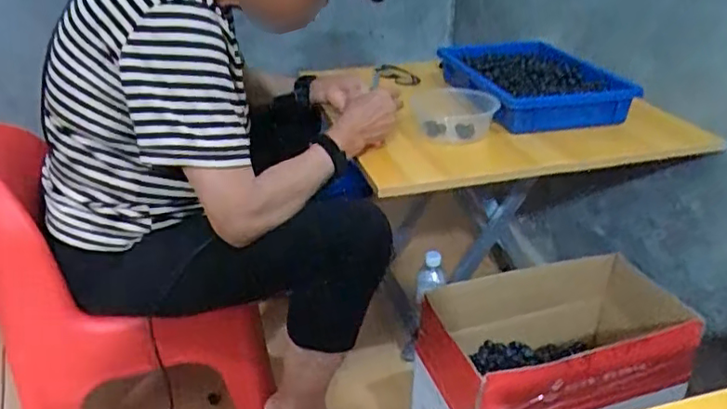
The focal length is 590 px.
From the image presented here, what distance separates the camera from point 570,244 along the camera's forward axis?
1.464 metres

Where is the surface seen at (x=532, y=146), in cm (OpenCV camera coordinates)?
(30.2, -10.4, 106.1)

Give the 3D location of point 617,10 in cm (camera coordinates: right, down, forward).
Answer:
(48.8, -37.2, 113.5)

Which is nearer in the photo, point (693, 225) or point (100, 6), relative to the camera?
point (100, 6)

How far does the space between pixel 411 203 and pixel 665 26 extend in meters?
0.660

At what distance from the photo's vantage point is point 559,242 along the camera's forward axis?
1.506 meters

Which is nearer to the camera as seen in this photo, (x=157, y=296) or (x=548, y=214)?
(x=157, y=296)

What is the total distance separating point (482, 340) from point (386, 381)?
0.263m

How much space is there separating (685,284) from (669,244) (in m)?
0.082

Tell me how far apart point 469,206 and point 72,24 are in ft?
3.497

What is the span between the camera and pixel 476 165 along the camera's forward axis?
1.064 m

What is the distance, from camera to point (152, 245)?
0.825 meters

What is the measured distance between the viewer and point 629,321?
1.081 metres

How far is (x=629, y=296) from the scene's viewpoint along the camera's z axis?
106.9 cm

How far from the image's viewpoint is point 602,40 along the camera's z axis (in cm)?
117.2

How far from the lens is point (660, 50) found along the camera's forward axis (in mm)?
1076

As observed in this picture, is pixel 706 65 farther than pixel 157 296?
Yes

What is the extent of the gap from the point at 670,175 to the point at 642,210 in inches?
3.64

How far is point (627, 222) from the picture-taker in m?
1.246

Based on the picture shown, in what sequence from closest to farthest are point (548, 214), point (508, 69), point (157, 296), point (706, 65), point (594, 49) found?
point (157, 296)
point (706, 65)
point (594, 49)
point (508, 69)
point (548, 214)

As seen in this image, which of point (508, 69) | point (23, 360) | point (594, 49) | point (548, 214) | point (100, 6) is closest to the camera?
point (100, 6)

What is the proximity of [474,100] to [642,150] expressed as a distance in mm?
312

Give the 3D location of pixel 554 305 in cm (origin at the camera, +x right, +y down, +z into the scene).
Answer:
(34.2, 18.1, 106.1)
